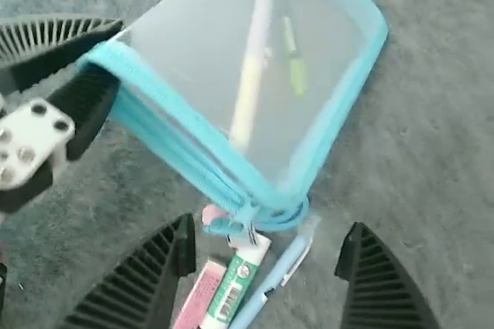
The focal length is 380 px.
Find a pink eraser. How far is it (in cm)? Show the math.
Position in the image: (193, 299)
Opposite edges: (189, 294), (208, 304)
Size in the image = √((208 - 189)² + (304 - 294)²) = 21 px
Physical size ≈ 1.6 cm
Depth = focal length · physical size / size in the image = 380 · 1.6 / 21 = 29.0 cm
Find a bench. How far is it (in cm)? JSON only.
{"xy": [426, 133], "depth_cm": 31.3}
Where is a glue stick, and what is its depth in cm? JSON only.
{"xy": [234, 290], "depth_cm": 27.9}
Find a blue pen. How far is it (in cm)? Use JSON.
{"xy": [266, 290], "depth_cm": 29.3}
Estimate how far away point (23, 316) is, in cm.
28.4
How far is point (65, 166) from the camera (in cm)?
16.2
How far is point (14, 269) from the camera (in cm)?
28.3
